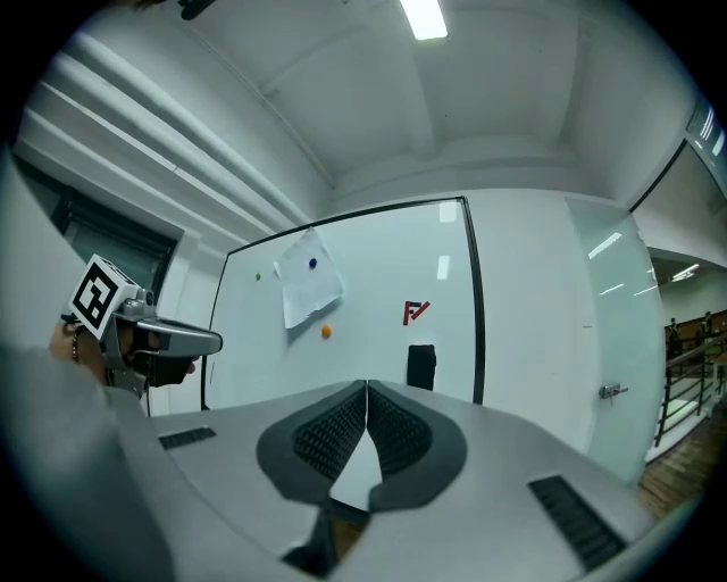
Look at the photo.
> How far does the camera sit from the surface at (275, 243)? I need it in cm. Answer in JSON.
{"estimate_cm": 67.3}
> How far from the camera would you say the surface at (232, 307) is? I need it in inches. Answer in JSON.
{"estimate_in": 27.1}
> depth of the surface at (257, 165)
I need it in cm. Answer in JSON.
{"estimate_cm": 111.0}
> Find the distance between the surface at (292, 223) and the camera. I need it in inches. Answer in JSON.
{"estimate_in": 44.4}
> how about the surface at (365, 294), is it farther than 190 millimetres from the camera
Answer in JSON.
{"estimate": true}
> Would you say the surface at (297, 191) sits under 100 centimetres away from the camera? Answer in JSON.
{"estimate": false}
